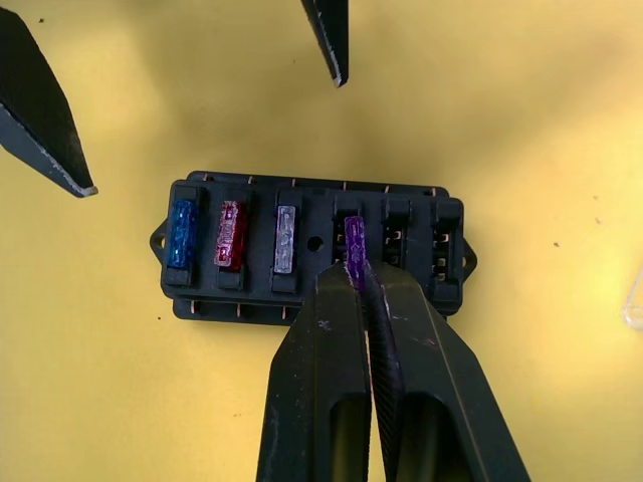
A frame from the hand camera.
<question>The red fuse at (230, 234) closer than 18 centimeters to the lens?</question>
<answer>Yes</answer>
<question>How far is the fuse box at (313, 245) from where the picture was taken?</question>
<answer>12.3 centimeters</answer>
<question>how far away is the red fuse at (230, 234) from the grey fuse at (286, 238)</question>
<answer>1.7 centimeters</answer>
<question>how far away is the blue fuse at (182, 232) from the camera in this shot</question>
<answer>11.8 centimeters</answer>
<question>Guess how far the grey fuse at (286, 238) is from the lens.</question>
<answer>11.9 centimeters</answer>
